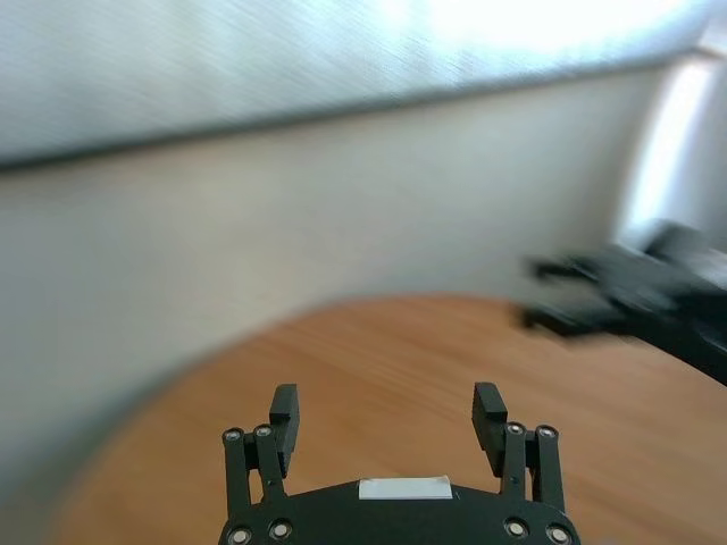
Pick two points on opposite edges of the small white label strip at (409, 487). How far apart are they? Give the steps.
True size ≈ 2.3 cm
Edge pixels: (359, 487), (450, 487)
Size in pixels = 450 − 359 = 91 px
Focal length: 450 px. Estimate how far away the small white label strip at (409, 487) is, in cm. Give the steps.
Depth = focal length × true size ÷ size in pixels = 450 × 2.3 ÷ 91 = 11.4 cm
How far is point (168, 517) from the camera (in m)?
0.335
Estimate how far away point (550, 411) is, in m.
0.399
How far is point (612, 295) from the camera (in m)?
0.258
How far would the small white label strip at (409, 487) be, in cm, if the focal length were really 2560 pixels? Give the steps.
Depth = focal length × true size ÷ size in pixels = 2560 × 2.3 ÷ 91 = 64.7 cm
